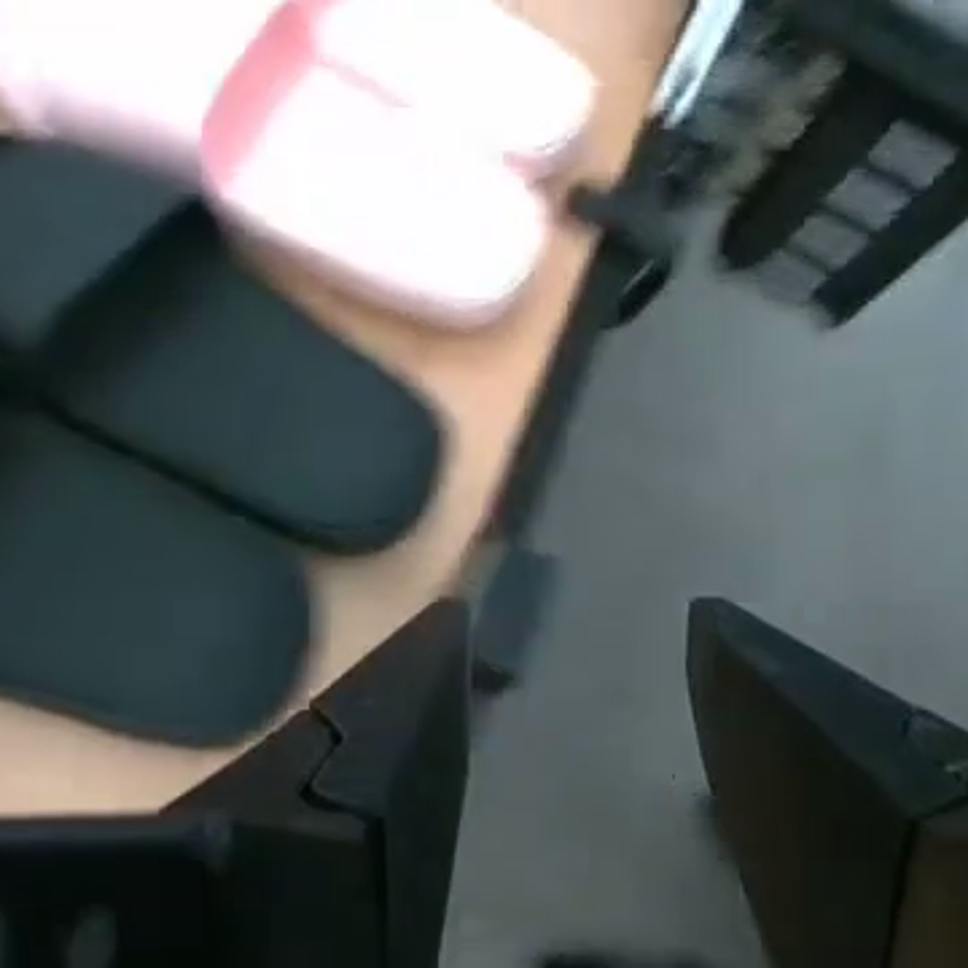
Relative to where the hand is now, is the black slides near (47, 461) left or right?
left

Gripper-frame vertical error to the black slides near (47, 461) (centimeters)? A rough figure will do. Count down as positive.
3

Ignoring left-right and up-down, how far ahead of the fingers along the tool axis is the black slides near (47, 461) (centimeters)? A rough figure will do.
17

